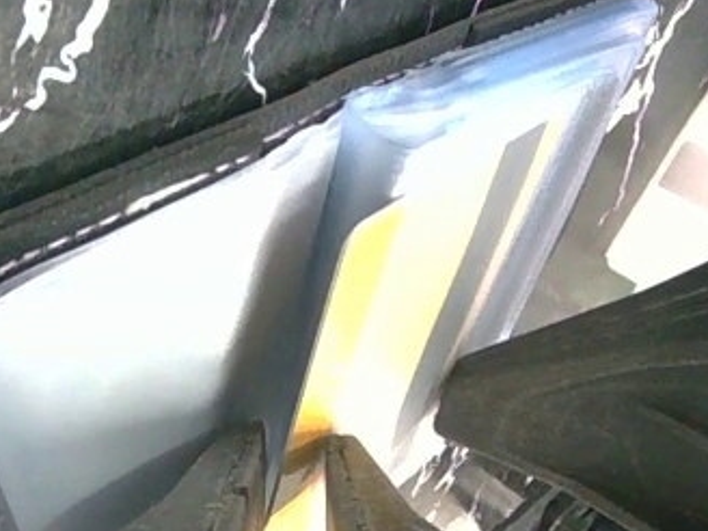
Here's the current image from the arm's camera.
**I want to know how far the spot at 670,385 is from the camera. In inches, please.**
Approx. 6.3 inches

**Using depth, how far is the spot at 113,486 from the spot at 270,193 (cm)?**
Approx. 4.4 centimetres

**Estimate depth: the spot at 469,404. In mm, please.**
Approx. 177 millimetres

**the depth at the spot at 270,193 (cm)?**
Approx. 11.6 centimetres

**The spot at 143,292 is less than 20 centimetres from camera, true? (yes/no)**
Yes

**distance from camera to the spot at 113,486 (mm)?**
Approx. 121 millimetres

